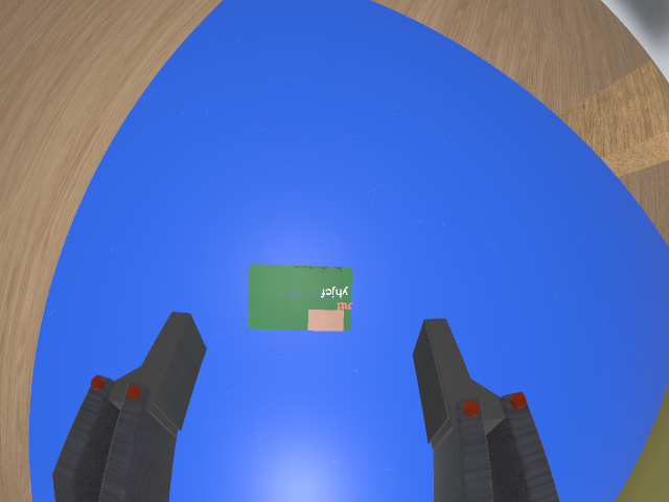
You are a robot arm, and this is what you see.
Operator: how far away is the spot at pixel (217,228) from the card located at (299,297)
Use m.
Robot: 0.090 m
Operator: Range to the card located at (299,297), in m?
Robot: 0.247 m
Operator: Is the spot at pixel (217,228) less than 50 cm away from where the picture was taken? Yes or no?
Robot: yes
